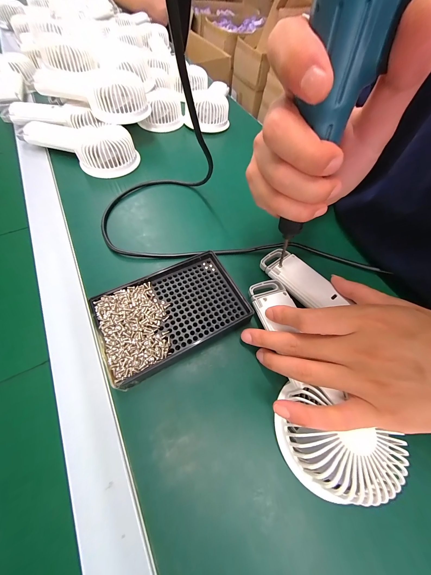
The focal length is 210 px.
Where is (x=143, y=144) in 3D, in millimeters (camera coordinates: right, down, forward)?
(-129, -254, 372)

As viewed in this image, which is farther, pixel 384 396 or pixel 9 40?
pixel 9 40

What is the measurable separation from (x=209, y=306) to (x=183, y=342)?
4.5 centimetres

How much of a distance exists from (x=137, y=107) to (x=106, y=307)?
0.32m

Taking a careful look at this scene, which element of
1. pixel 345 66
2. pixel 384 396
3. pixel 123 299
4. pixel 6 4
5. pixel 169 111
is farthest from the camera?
pixel 6 4

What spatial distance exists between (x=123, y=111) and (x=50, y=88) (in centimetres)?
11.8

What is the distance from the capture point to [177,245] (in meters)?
0.27

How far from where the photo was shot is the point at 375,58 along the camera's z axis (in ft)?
0.32

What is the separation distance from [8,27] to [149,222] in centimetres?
83.8

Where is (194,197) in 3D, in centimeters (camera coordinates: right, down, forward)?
(-3.2, -13.7, 31.8)

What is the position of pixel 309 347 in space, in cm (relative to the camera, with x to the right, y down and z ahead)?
(7.4, 4.7, 16.4)

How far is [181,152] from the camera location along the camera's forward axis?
14.53 inches

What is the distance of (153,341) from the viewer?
19.4cm

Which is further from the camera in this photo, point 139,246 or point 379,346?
point 139,246

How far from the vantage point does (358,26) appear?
9.1cm

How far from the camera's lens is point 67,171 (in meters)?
0.32

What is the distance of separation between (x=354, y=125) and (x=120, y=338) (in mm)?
231

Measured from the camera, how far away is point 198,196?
319 millimetres

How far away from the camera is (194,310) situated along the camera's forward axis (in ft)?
0.70

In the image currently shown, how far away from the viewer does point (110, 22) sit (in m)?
0.56

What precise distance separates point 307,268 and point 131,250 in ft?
0.68

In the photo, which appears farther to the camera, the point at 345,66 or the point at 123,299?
the point at 123,299

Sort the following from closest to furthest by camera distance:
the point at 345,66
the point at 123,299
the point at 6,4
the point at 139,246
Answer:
the point at 345,66
the point at 123,299
the point at 139,246
the point at 6,4
